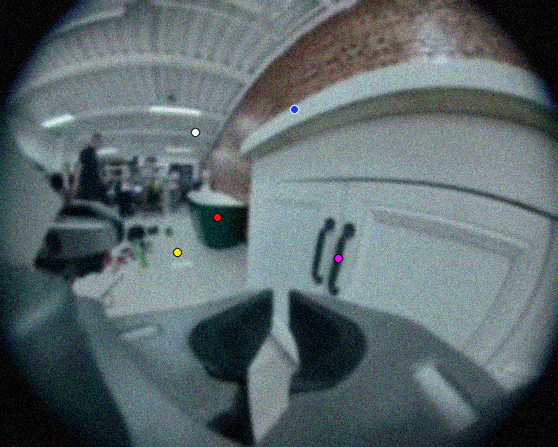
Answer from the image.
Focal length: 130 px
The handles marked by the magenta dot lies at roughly 0.19 meters from the camera.
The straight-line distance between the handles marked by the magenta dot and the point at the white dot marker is 5.59 meters.
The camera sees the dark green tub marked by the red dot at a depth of 1.38 meters.
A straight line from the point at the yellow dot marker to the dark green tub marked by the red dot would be 0.59 meters long.
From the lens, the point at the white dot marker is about 3.60 meters away.
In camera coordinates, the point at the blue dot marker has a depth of 0.20 meters.
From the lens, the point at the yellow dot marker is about 1.21 meters away.
